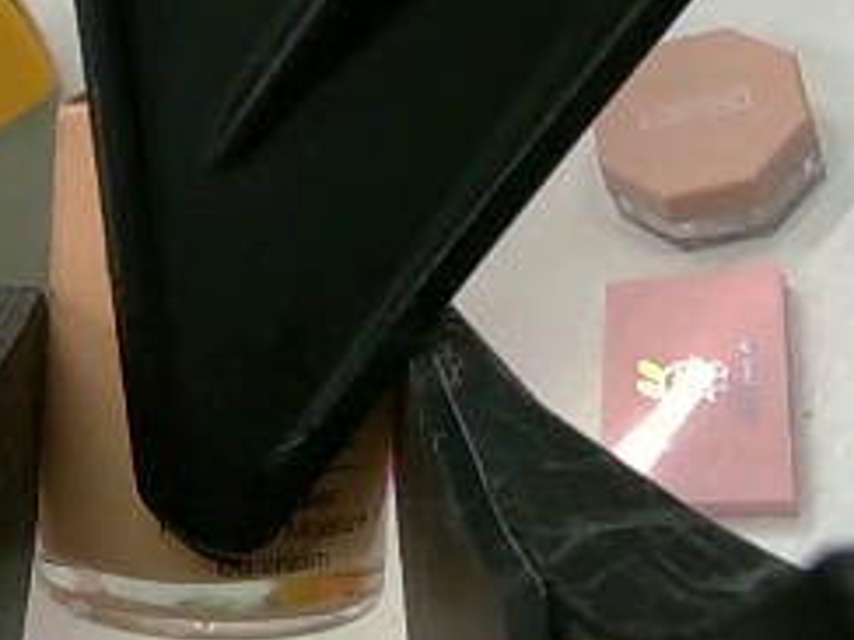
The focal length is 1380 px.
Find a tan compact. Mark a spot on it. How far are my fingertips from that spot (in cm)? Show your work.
Where the fingertips would meet: at (221, 325), depth ≈ 14.9 cm
Tan compact: at (705, 141), depth ≈ 41.3 cm
Forward = object depth - fingertip depth = 41.3 - 14.9 = 26.4 cm
Right of the fingertips ≈ 13.6 cm
Down from the fingertips ≈ -2.5 cm
Distance = sqrt(forward^2 + right^2 + down^2) = sqrt(26.4^2 + 13.6^2 + (-2.5)^2) = 29.8 cm
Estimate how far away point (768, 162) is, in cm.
40.0
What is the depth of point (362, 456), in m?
0.14
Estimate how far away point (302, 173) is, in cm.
12.5
